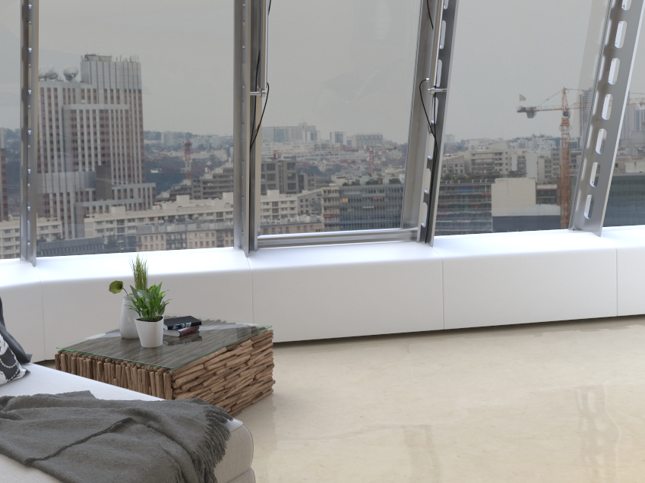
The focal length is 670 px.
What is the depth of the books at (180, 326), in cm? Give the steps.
Endpoints: (163, 327), (201, 324)
Physical size ~ 23.4 cm
Size in pixels = sqrt((201 - 163)**2 + (327 - 324)**2) = 38 px
Depth = focal length * physical size / size in pixels = 670 * 23.4 / 38 = 412.6 cm
